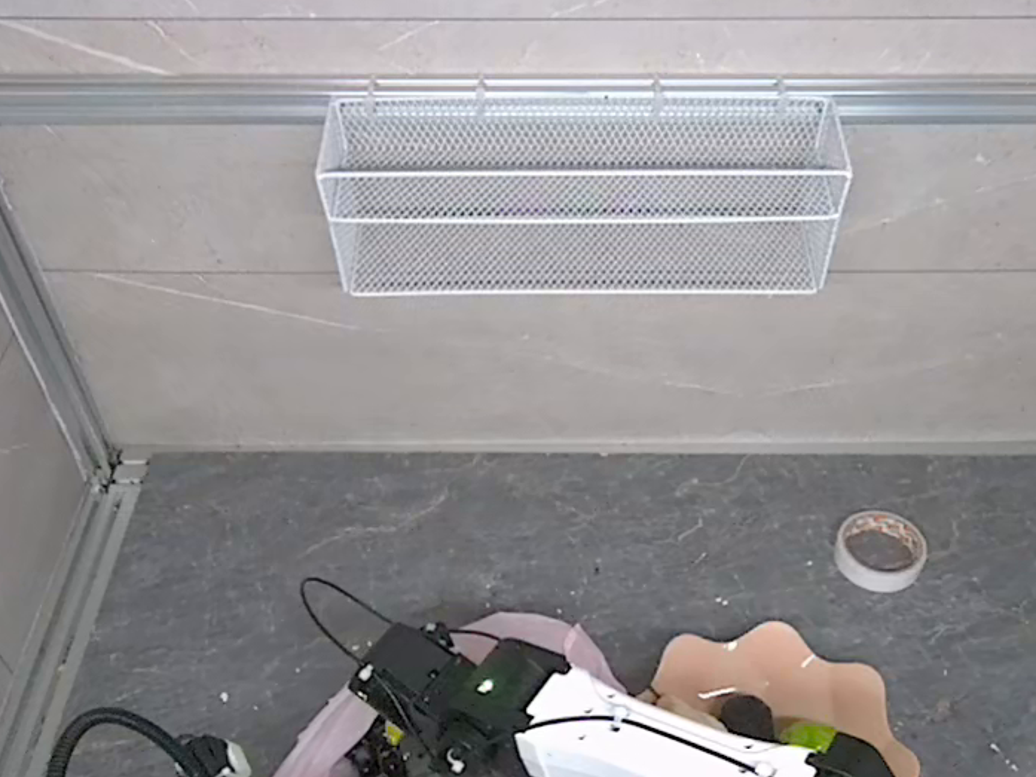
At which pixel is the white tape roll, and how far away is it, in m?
(849, 571), 1.109 m
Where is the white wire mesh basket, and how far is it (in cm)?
(416, 216), 89.4 cm
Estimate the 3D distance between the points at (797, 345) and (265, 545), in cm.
60.5
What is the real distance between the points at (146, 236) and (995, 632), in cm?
92.1
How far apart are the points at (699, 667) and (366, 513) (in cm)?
41.2
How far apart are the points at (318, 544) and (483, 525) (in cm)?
17.6
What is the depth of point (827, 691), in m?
0.989
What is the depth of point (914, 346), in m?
1.159
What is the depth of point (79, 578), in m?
1.164
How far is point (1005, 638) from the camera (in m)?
1.076
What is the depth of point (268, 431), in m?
1.233
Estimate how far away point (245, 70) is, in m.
0.922
